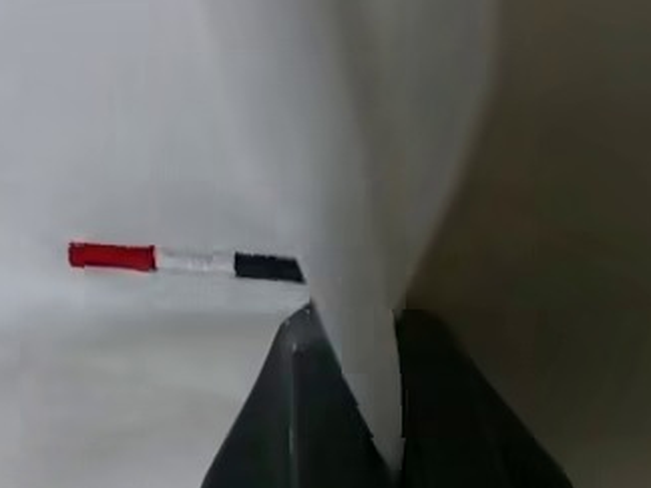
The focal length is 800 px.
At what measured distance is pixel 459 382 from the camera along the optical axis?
0.072 metres

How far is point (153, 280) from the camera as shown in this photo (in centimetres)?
9.4

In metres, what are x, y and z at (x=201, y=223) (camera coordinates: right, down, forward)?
(-0.014, -0.002, 0.090)

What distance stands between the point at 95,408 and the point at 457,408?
5.5cm

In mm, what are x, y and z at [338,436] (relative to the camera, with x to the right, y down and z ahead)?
(1, 16, 65)

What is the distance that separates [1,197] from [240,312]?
0.110ft

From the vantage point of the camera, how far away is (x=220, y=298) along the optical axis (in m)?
0.092

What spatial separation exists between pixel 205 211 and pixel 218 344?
1.7 cm

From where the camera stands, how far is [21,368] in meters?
0.104

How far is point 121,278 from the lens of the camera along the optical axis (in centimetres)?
9.5

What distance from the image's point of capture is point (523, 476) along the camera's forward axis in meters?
0.066

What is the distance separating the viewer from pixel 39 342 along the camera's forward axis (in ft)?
0.333

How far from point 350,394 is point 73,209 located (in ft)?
0.148

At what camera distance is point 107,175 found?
92 mm

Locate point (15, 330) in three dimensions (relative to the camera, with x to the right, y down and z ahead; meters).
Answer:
(-0.041, 0.011, 0.102)

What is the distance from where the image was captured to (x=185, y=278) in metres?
0.093
